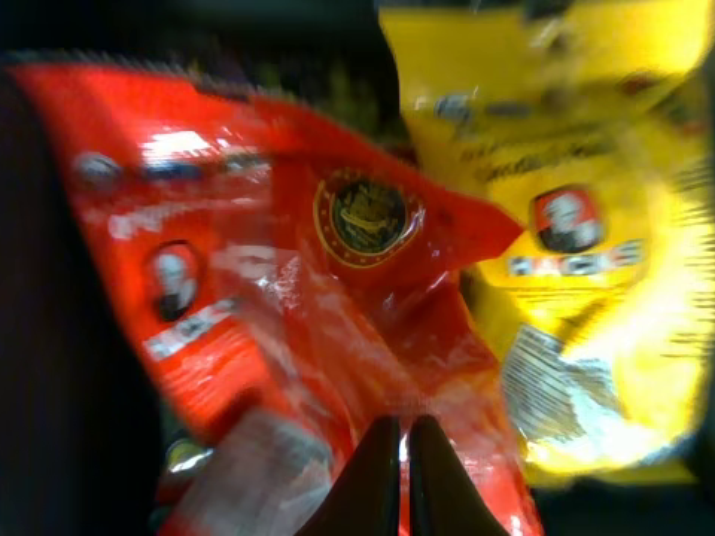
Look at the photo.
pixel [209, 346] camera range - 116 mm.
pixel [362, 140] camera distance - 115 mm.
depth at pixel [569, 383] - 133 mm.
pixel [253, 508] depth estimate - 108 mm.
